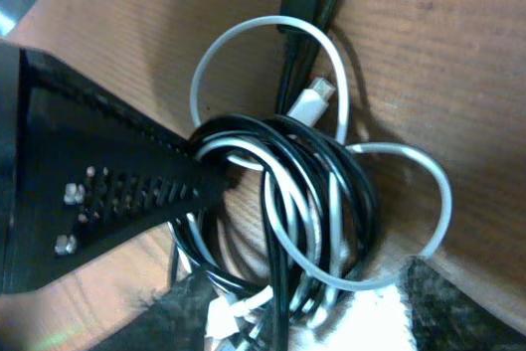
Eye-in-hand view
Question: Which way and how far, horizontally and vertically, to line the fingers up with the white plug at column 308, row 108?
Answer: right by 2 mm, up by 43 mm

Question: How far does the TCP still need to travel forward to reach the level of the white plug at column 308, row 108?
Answer: ~56 mm

